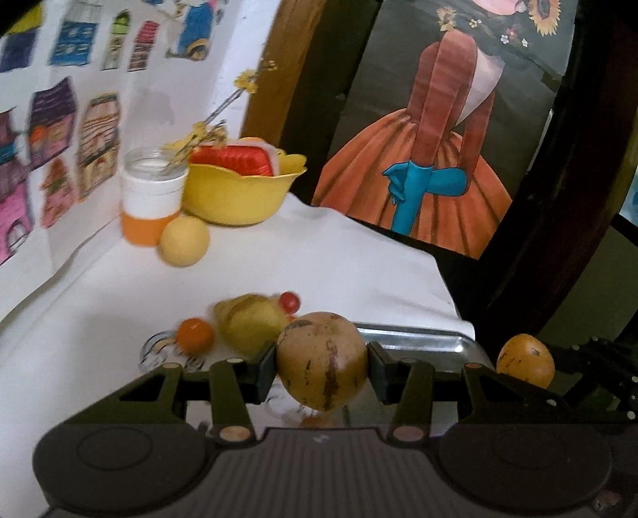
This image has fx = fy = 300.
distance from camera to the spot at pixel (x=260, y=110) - 48 centimeters
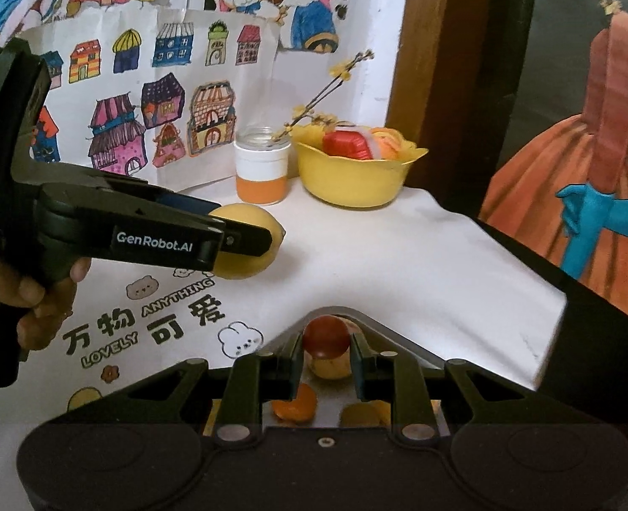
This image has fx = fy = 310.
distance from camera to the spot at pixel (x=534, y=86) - 48 centimeters
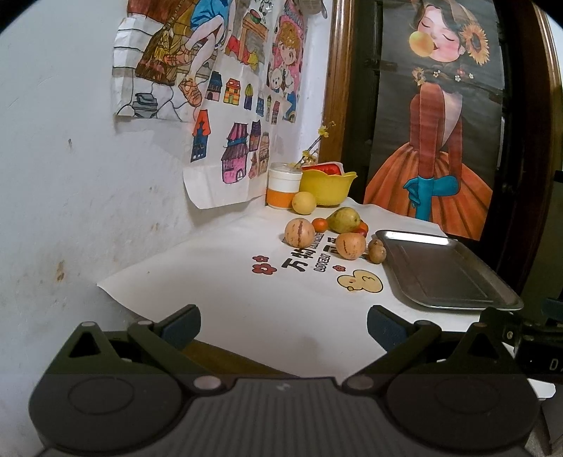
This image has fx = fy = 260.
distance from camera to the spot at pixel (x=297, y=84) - 68 centimeters
